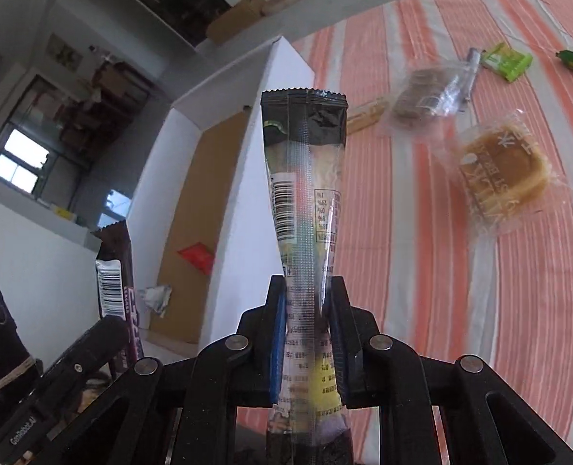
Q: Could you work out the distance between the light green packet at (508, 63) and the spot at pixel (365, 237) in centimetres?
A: Around 27.9 cm.
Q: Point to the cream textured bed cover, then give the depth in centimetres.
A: This photo doesn't show any cream textured bed cover.
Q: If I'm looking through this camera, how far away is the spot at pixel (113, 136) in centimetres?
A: Around 393.7 cm.
